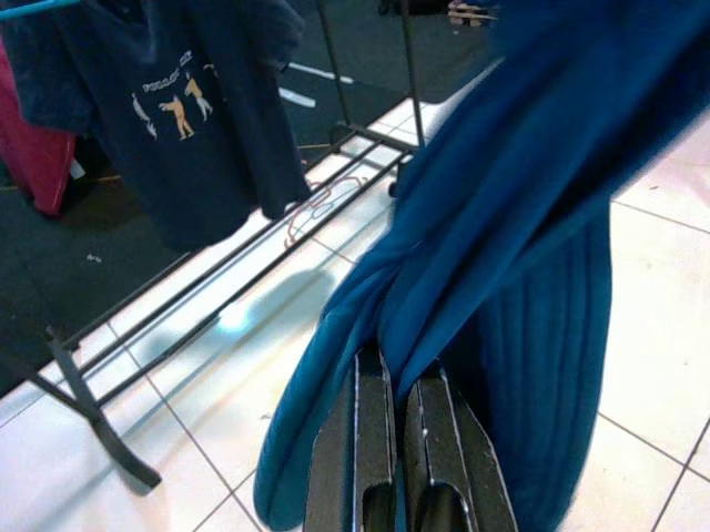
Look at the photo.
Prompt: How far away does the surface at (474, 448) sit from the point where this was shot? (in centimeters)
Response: 7.2

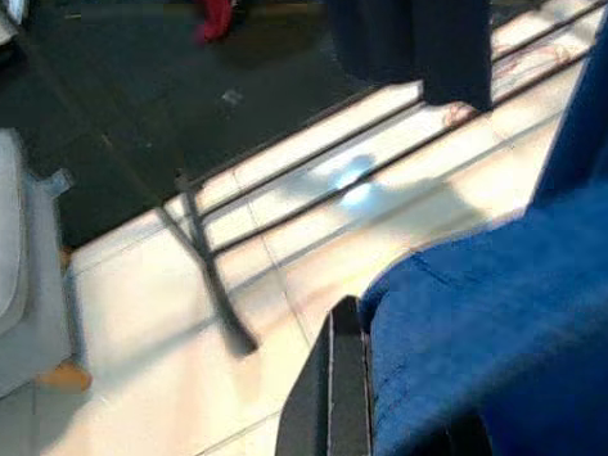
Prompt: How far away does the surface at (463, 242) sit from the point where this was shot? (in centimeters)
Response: 7.9

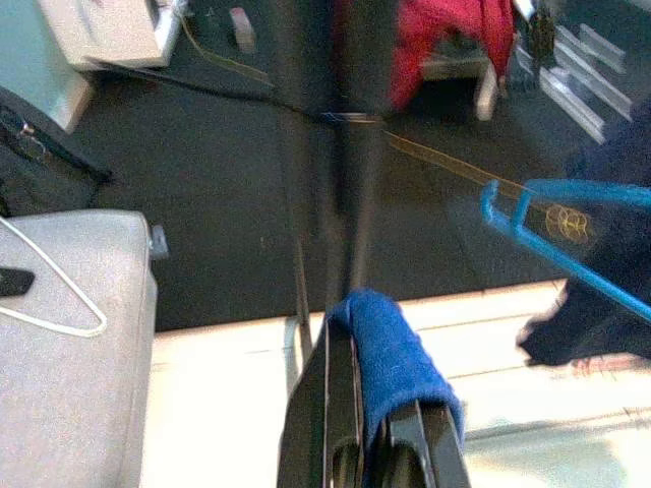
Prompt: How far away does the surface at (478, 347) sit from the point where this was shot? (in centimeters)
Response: 95.1

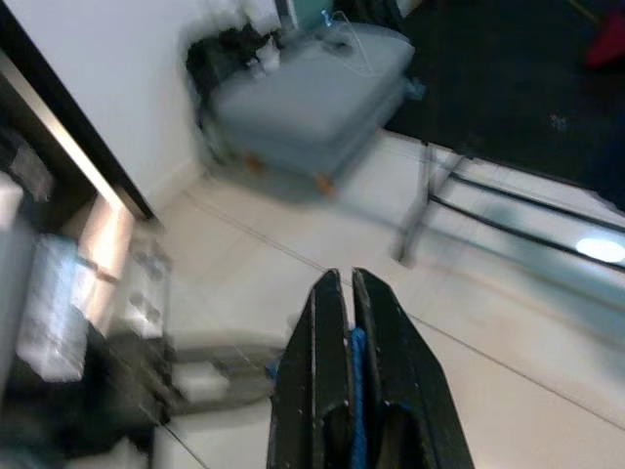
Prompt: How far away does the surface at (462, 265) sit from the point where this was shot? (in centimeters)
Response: 108.7

